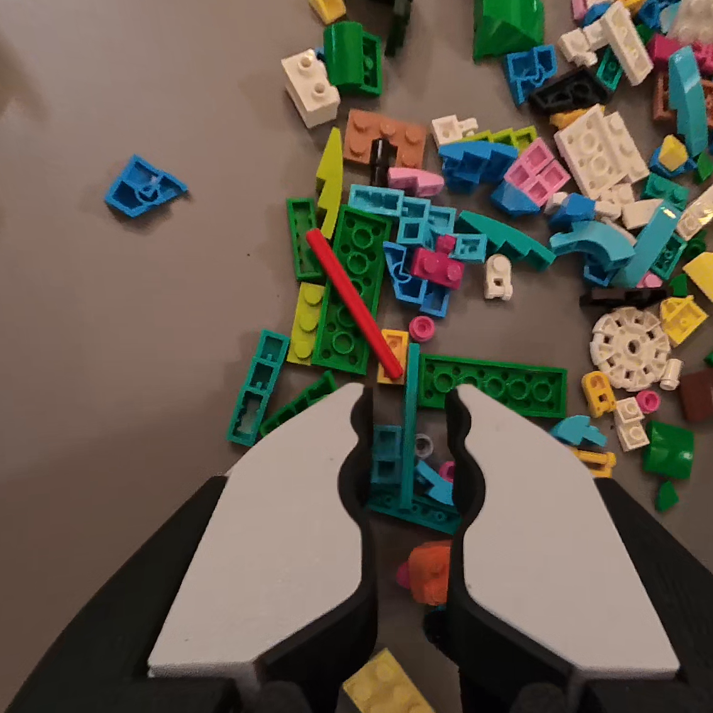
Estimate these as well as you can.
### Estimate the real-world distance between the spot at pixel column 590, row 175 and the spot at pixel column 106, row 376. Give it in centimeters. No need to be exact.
Somewhere around 16 cm.

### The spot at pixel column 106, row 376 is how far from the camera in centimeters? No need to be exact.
Roughly 15 cm from the viewpoint.

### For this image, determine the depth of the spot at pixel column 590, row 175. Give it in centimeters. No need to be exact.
It's about 17 cm away.

